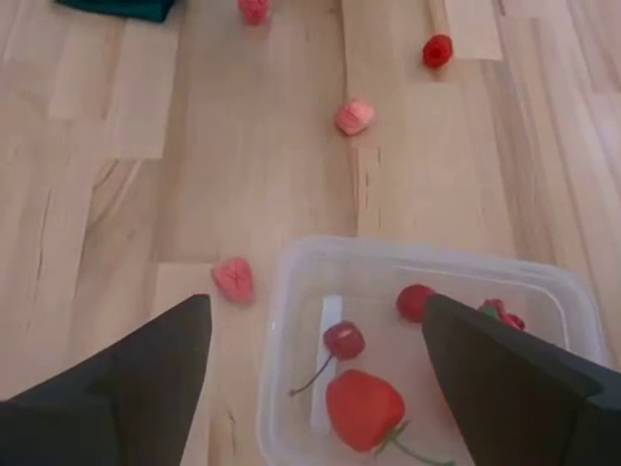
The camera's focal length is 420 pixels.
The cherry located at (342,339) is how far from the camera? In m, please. It's about 0.25 m away.
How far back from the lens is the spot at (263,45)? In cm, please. Looks like 35 cm.
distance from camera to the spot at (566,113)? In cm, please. Depth: 35 cm.
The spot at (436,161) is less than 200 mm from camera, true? Nope
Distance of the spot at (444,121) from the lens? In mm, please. About 333 mm from the camera.
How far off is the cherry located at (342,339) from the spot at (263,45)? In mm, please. They're about 245 mm apart.
